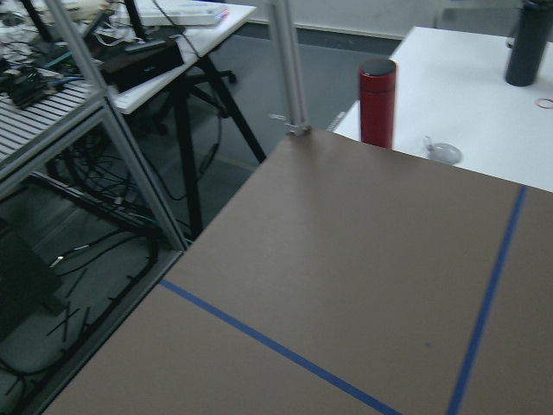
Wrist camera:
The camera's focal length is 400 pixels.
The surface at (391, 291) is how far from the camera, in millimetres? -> The surface at (391, 291) sits about 516 millimetres away.
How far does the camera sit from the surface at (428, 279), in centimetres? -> I'd say 51.9 centimetres.
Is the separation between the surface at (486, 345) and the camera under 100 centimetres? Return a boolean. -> true
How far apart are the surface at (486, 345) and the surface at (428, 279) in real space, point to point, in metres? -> Straight line: 0.101 metres.
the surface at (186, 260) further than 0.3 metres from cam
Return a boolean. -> true
